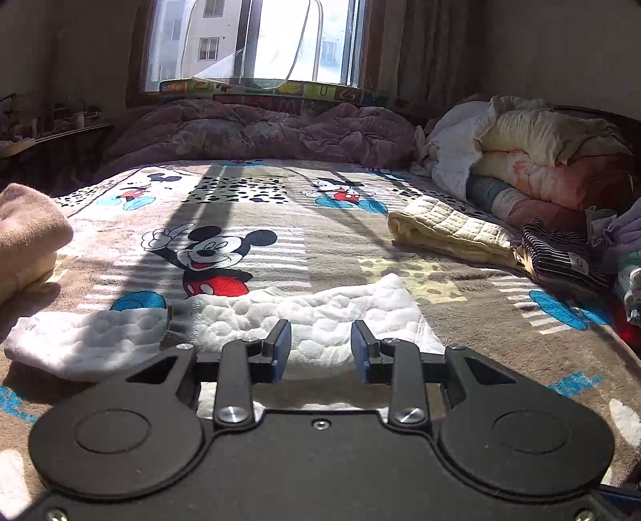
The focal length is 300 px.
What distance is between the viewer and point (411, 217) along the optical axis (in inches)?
20.50

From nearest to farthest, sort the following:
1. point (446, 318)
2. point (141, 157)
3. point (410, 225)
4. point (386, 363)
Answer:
point (386, 363) < point (446, 318) < point (410, 225) < point (141, 157)

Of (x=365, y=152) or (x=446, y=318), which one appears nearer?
(x=446, y=318)

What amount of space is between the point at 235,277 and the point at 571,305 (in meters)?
0.551

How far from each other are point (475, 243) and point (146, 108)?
1734 mm

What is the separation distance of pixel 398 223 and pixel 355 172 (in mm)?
705

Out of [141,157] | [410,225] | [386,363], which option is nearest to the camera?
[386,363]

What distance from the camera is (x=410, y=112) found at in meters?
1.597

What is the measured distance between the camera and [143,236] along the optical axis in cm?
46.1

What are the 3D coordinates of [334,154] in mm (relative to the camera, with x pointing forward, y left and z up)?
(1340, -58, 485)

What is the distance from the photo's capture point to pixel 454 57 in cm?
140.8

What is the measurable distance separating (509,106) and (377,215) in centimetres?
73.3

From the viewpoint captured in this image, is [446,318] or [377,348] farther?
[446,318]

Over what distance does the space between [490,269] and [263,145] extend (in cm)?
111.3

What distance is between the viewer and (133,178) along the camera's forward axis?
2.755 ft

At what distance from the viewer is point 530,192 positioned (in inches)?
27.37

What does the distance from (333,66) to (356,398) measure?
1.798m

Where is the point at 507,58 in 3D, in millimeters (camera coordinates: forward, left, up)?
(1209, -1092, 1178)

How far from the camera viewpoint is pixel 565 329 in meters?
0.320

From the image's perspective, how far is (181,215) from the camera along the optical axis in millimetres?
564

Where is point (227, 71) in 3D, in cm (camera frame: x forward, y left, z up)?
(137.6, 52.9, 104.6)

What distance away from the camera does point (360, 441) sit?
5.3 centimetres
